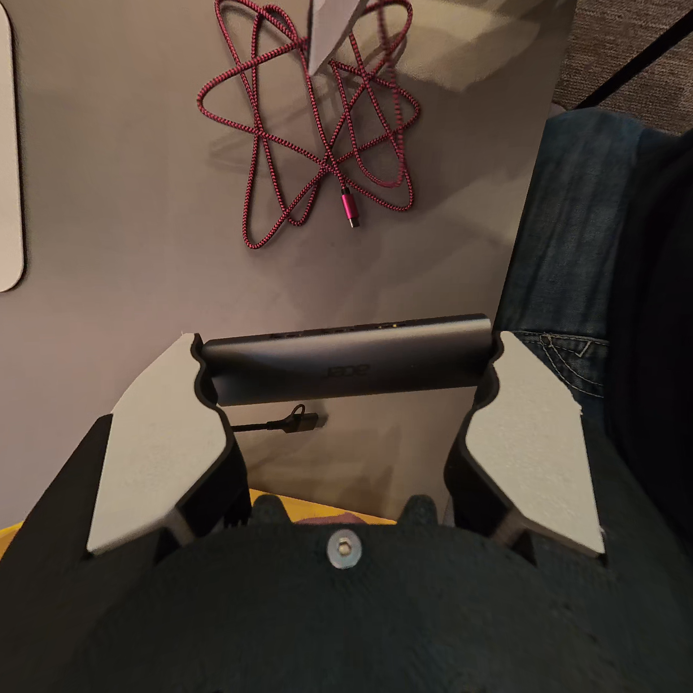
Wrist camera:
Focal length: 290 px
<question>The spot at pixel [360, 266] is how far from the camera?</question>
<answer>approximately 24.5 cm</answer>
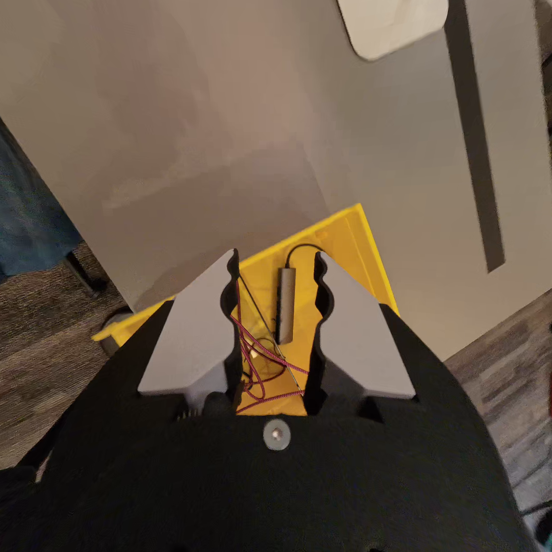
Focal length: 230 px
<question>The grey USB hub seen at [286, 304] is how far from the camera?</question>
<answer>approximately 32.5 cm</answer>
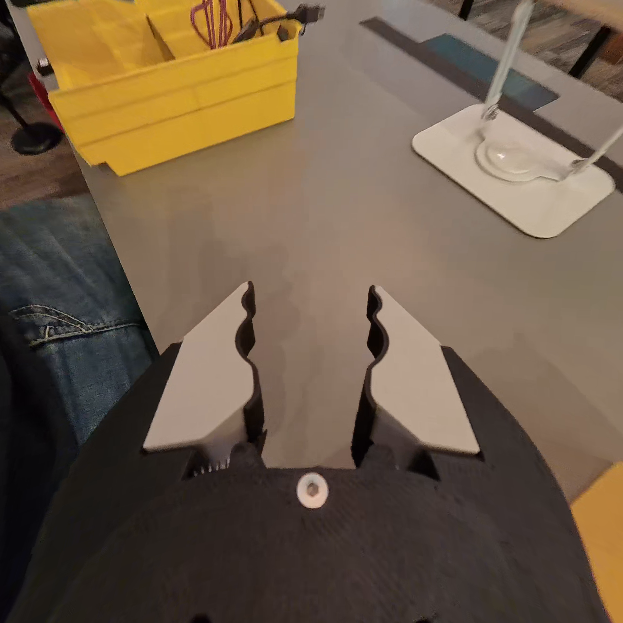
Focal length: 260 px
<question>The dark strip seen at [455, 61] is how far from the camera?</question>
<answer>approximately 46.7 cm</answer>
